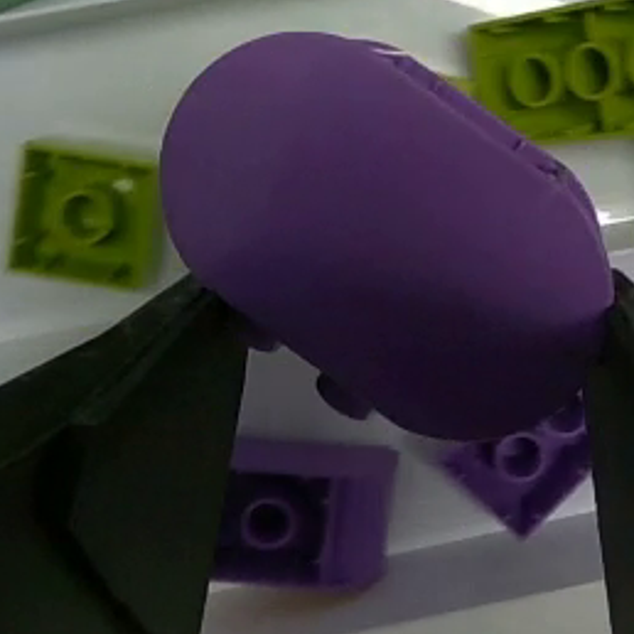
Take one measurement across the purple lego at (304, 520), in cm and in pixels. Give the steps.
True span: about 3.5 cm
Edges: (299, 585), (311, 443)
Apparent span = sqrt((311 - 299)^2 + (585 - 443)^2) = 143 px
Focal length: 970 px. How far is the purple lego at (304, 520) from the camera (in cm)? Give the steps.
Distance = focal length * true span / apparent span = 970 * 3.5 / 143 = 23.7 cm
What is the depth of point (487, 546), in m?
0.27
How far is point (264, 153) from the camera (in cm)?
12.2
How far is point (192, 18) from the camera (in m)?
0.25
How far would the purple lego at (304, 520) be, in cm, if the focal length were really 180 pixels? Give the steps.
Distance = focal length * true span / apparent span = 180 * 3.5 / 143 = 4.4 cm
